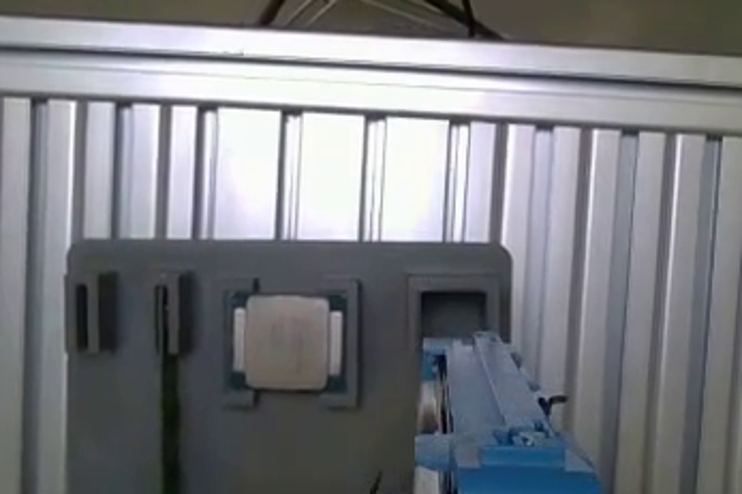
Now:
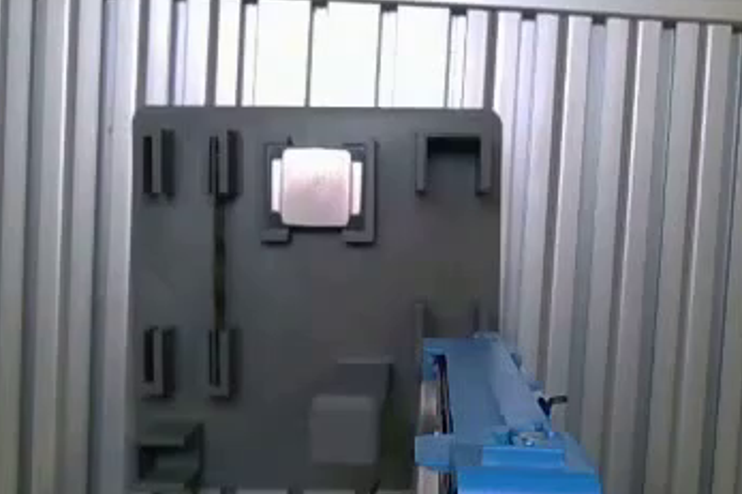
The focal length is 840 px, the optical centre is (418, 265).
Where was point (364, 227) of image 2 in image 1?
[346, 389]
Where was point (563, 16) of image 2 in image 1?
[585, 128]
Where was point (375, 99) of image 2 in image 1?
[359, 229]
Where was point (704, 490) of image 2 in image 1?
out of view
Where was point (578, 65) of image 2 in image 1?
[603, 185]
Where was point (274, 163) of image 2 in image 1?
[237, 313]
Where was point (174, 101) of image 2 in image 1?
[118, 232]
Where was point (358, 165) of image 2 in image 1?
[337, 316]
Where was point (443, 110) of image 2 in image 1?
[441, 244]
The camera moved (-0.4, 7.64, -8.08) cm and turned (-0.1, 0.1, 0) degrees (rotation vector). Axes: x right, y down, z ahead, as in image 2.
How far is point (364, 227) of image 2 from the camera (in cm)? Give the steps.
Match in image 1: (346, 389)
Lens distortion: small
With the camera's turn undone = (346, 389) rotated by (0.1, -0.1, 0) degrees = (345, 388)
Shift in y = 388 - 227 = 161 px
Pixels from centre = 388 - 265 = 123 px
Depth = (focal length · move down - pixels from centre · move ahead) / shift = (840 · 7.64 - 123 · (-8.08)) / 161 = (6417.6 - (-993.84)) / 161 = 7411.44 / 161 = 46.0 cm
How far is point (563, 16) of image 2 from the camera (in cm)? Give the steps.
Match in image 1: (585, 128)
Lens distortion: small
With the camera's turn undone = (585, 128) rotated by (0.1, -0.1, 0) degrees = (584, 127)
Shift in y = 127 - 16 = 111 px
Pixels from centre = 127 - 265 = -138 px
Depth = (focal length · move down - pixels from centre · move ahead) / shift = (840 · 7.64 - (-138) · (-8.08)) / 111 = (6417.6 - 1115.04) / 111 = 5302.56 / 111 = 47.8 cm
